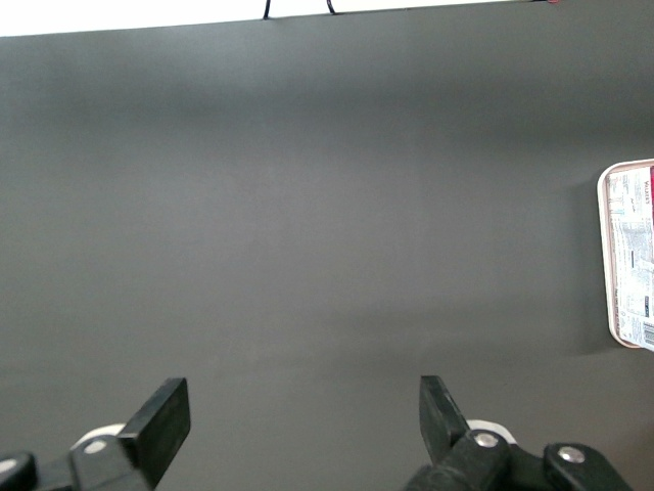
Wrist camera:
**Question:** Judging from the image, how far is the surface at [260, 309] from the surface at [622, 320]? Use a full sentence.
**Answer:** A straight line from the surface at [260, 309] to the surface at [622, 320] would be 0.51 metres long.

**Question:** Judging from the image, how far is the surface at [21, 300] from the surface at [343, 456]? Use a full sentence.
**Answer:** A straight line from the surface at [21, 300] to the surface at [343, 456] would be 0.54 metres long.

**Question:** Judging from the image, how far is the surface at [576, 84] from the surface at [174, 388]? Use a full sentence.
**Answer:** A straight line from the surface at [576, 84] to the surface at [174, 388] would be 0.65 metres long.

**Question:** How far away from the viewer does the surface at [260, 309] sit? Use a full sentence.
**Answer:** The surface at [260, 309] has a depth from the camera of 0.58 metres.

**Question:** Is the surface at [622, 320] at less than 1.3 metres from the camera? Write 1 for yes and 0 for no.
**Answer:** 1

